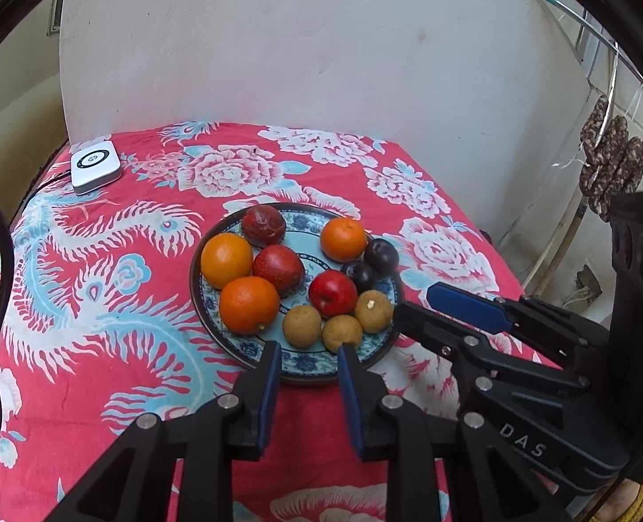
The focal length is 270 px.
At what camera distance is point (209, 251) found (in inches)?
5.97

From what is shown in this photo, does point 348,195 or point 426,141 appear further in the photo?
point 426,141

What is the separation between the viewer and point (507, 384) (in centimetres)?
8.0

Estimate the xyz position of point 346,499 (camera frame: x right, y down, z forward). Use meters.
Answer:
(0.016, 0.126, 0.102)

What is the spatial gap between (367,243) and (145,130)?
337mm

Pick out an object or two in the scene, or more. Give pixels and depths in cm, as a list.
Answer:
- blue patterned plate (306, 367): 14.3 cm

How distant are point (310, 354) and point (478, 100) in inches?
23.37

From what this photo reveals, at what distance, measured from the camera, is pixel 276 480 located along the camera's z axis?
0.10 metres

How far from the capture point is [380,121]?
423 millimetres

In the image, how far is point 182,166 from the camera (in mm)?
254

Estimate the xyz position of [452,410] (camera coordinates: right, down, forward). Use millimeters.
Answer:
(93, 102, 152)

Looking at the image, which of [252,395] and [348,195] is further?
[348,195]

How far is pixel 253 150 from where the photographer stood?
30.6 cm

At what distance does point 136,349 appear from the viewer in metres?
0.13

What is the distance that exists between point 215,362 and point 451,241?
0.907ft

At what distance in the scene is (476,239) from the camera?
0.32 meters

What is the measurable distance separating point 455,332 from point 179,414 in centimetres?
14.9

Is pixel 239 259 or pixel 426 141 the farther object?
pixel 426 141
